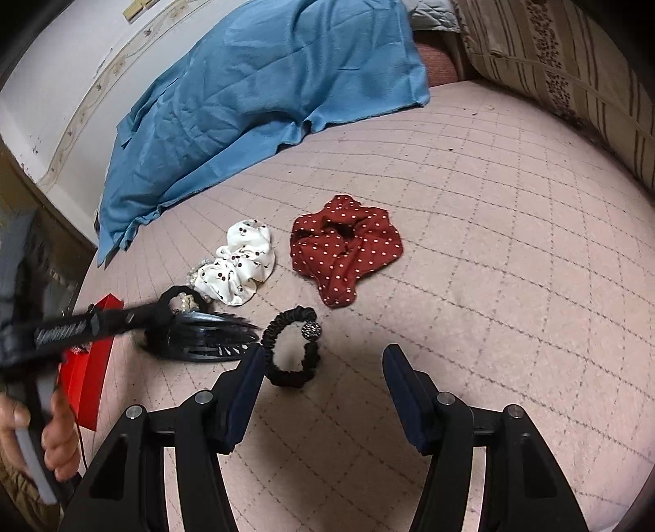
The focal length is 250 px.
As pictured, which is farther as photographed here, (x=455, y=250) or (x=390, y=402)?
(x=455, y=250)

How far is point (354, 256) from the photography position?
0.558 ft

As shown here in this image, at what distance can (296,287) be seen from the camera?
20.8 centimetres

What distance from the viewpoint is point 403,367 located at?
9.9cm

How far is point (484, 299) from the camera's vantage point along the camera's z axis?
13.4cm

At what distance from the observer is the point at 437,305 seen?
148 millimetres

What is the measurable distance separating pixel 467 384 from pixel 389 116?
0.386m

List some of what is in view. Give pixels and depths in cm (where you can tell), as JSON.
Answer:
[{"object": "pink quilted bed", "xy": [491, 287], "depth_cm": 13.5}, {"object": "red tray", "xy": [88, 368]}]

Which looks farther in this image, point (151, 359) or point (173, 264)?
point (173, 264)

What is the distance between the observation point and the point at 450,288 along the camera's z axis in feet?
0.491

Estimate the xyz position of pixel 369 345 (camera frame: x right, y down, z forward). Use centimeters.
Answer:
(2.9, 4.1, 15.4)

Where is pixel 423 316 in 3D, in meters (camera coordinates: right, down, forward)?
(0.063, 0.023, 0.148)

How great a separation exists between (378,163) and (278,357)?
0.229 metres

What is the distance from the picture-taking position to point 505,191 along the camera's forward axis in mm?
169

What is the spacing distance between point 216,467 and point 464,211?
0.221 m

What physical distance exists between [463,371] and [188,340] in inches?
7.97

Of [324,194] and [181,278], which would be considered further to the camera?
[181,278]

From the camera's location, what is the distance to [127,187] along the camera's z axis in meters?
0.478
